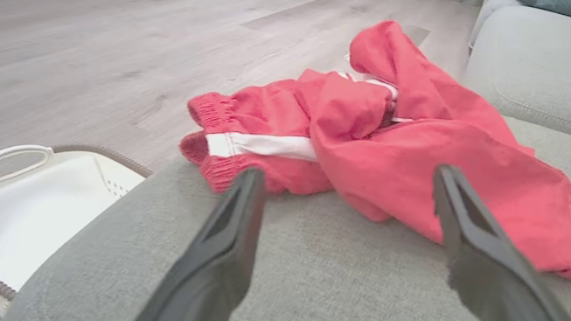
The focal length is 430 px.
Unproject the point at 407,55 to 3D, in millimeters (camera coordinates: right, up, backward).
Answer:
(95, 82, -322)

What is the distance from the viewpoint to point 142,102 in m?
1.192

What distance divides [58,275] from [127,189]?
1.444 ft

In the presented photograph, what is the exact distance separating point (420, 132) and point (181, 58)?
52.06 inches

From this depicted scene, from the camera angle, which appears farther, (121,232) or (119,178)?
(119,178)

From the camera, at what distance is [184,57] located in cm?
150.1

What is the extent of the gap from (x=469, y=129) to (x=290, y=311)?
0.164 metres

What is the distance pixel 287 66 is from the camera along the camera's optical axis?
1550 millimetres

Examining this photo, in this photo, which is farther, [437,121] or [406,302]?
[437,121]

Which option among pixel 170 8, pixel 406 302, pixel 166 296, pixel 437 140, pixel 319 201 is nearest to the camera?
pixel 166 296

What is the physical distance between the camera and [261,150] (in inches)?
11.69

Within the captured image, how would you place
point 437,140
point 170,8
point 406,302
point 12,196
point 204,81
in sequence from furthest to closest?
point 170,8 > point 204,81 > point 12,196 > point 437,140 > point 406,302

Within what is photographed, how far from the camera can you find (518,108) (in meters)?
0.649

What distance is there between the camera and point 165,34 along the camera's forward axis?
5.472ft

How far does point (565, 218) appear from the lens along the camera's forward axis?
28.0 centimetres

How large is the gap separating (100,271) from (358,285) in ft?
0.500

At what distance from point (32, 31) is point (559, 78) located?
158.6 cm

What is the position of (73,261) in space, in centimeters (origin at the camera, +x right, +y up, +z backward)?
(-12.7, -6.2, -28.0)

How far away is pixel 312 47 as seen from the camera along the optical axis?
5.850 feet

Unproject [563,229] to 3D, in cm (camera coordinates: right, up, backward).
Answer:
(18.8, -4.8, -26.7)

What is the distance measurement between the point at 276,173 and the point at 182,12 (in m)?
1.823

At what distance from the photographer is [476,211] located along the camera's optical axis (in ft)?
0.276

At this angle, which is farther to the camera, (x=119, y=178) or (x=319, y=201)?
(x=119, y=178)
